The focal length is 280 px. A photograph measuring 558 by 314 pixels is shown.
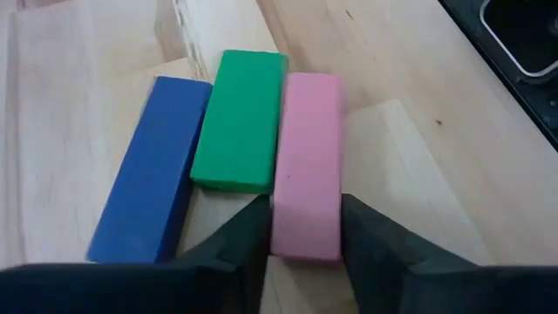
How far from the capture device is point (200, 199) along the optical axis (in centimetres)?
11.2

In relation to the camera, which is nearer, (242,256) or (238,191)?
(242,256)

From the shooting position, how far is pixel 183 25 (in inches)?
5.69

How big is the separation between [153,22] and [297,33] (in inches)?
2.96

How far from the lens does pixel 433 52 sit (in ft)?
0.455

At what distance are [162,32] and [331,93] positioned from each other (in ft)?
0.312

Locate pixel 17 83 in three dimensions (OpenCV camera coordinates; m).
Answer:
(-0.124, -0.036, 0.131)

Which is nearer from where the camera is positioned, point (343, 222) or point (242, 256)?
point (242, 256)

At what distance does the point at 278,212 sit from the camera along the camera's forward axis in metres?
0.092

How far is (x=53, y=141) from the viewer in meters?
0.121

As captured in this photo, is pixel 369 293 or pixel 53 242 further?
pixel 53 242

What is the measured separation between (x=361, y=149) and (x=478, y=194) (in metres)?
0.049

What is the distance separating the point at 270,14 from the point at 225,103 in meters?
0.069

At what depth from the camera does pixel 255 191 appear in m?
0.104

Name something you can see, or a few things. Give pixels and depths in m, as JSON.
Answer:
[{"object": "blue block", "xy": [153, 166], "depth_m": 0.101}, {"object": "pink block", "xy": [304, 166], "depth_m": 0.098}, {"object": "green block", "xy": [239, 119], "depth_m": 0.105}]

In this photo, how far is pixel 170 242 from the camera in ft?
0.321

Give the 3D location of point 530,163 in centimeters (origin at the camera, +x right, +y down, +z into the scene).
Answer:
(10.5, 0.2, 11.7)

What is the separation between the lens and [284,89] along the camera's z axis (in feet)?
0.374
